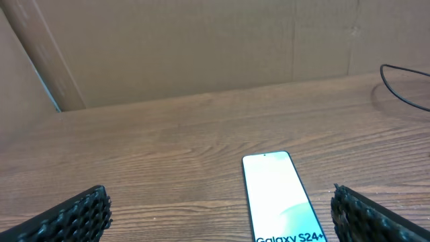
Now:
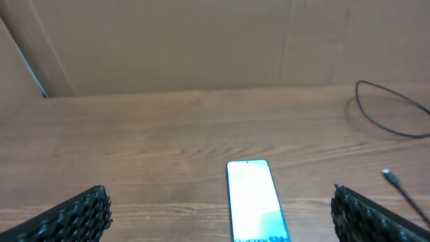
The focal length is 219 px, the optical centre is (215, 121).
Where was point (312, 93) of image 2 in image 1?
[330, 84]
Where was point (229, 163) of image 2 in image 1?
[244, 157]
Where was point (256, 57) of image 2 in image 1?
[266, 52]
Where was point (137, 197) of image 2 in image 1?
[143, 198]
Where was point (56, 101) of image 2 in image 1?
[68, 114]
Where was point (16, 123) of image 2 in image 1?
[28, 136]
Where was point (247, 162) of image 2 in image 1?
[265, 155]
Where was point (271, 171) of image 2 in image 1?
[293, 162]
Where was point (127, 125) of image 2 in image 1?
[135, 129]
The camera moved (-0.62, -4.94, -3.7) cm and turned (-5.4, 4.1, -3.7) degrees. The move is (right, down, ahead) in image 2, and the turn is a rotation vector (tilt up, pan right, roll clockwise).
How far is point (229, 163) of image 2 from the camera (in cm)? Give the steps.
Match in image 1: (244, 157)
Lens distortion: small
Corrected for the turn = (244, 157) rotated by (5.4, -4.1, 3.7) degrees = (226, 137)
Shift in y = 137 - 163 = -26 px
Pixels from centre = 137 - 121 = 16 px
Depth = (focal length · move down - pixels from centre · move ahead) / shift = (219 · (-4.94) - 16 · (-3.7)) / (-26) = (-1081.86 - (-59.2)) / (-26) = -1022.66 / (-26) = 39.3 cm
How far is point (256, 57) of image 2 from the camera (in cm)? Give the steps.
Match in image 1: (266, 52)
Lens distortion: small
Corrected for the turn = (266, 52) rotated by (5.4, -4.1, 3.7) degrees = (256, 33)
Shift in y = 33 - 57 = -24 px
Pixels from centre = 33 - 121 = -88 px
Depth = (focal length · move down - pixels from centre · move ahead) / shift = (219 · (-4.94) - (-88) · (-3.7)) / (-24) = (-1081.86 - 325.6) / (-24) = -1407.46 / (-24) = 58.6 cm
